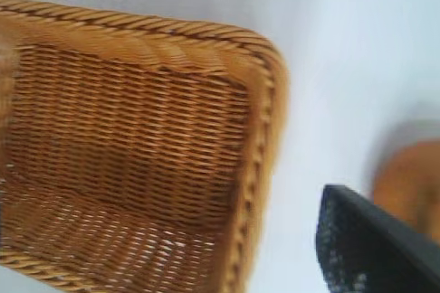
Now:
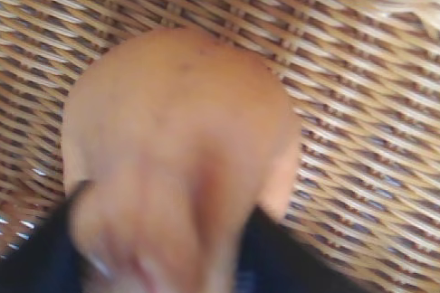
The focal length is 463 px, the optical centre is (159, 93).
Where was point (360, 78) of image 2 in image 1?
[159, 97]
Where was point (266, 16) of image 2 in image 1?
[118, 80]
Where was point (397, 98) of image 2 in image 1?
[175, 102]
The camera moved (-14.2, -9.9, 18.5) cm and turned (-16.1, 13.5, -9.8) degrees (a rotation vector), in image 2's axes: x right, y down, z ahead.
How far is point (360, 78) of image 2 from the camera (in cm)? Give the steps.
Same point in image 1: (159, 97)
Lens distortion: small
Without the rotation = (159, 97) rotated by (16.1, -13.5, 9.8) degrees = (56, -48)
Disparity in x = 56 - 360 = -304 px
Pixels from centre = 56 - 159 = -103 px
Depth = (focal length * move right - pixels from centre * move ahead) / disparity = (463 * (-14.2) - (-103) * 18.5) / (-304) = (-6574.6 - (-1905.5)) / (-304) = -4669.1 / (-304) = 15.4 cm
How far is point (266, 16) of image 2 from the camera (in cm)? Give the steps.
Same point in image 1: (118, 80)
Lens distortion: small
Without the rotation = (118, 80) rotated by (16.1, -13.5, 9.8) degrees = (13, -77)
Disparity in x = 13 - 266 = -253 px
Pixels from centre = 13 - 159 = -146 px
Depth = (focal length * move right - pixels from centre * move ahead) / disparity = (463 * (-14.2) - (-146) * 18.5) / (-253) = (-6574.6 - (-2701)) / (-253) = -3873.6 / (-253) = 15.3 cm
